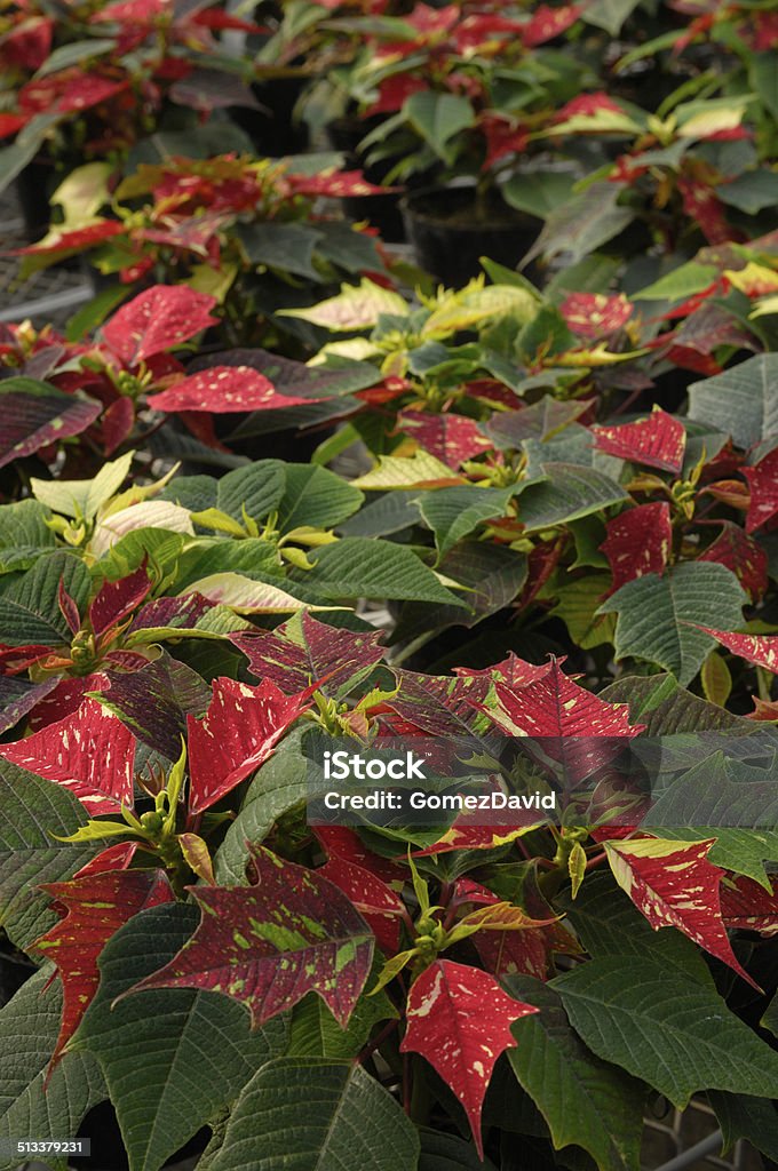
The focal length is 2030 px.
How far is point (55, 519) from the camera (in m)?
1.384
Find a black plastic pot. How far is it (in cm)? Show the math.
Location: (466, 232)
Endpoints: (404, 222), (532, 244)
Size in the image = sqrt((532 - 404)^2 + (244 - 222)^2) = 130 px
Physical size: about 14.8 cm
Distance from the camera = focal length * physical size / size in the image = 2030 * 14.8 / 130 = 231.1 cm
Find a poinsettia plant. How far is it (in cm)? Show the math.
Location: (221, 235)
Endpoints: (16, 252), (379, 245)
Size in the image = sqrt((379 - 16)^2 + (252 - 245)^2) = 363 px
Physical size: about 34.0 cm
Distance from the camera = focal length * physical size / size in the image = 2030 * 34.0 / 363 = 190.1 cm
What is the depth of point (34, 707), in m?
1.237
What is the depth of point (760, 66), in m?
2.247
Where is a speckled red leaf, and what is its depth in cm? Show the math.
Location: (276, 942)
Endpoints: (131, 989), (372, 938)
Size in the image = sqrt((372 - 131)^2 + (989 - 938)^2) = 246 px
Physical size: about 13.0 cm
Distance from the camera = focal length * physical size / size in the image = 2030 * 13.0 / 246 = 107.3 cm
